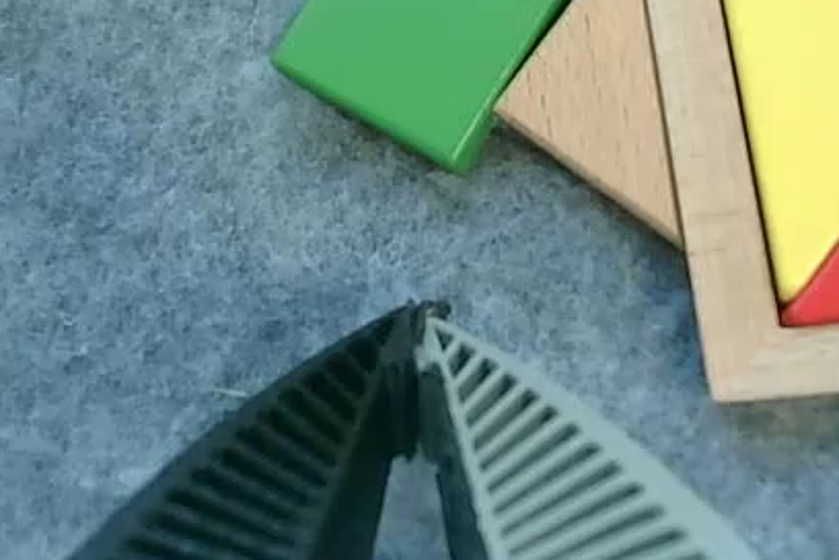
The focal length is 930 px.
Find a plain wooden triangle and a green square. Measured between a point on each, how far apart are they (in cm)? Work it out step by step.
Plain wooden triangle: at (605, 103), depth ≈ 13.7 cm
Green square: at (422, 25), depth ≈ 14.5 cm
Offset in the image plane ≈ 3.0 cm
Depth offset = 14.5 - 13.7 = 0.8 cm
Distance = √(offset in the image plane² + depth offset²) = √(3.0² + 0.8²) = 3.1 cm
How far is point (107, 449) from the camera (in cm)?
15.8
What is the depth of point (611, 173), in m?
0.136
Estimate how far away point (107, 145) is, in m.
0.169
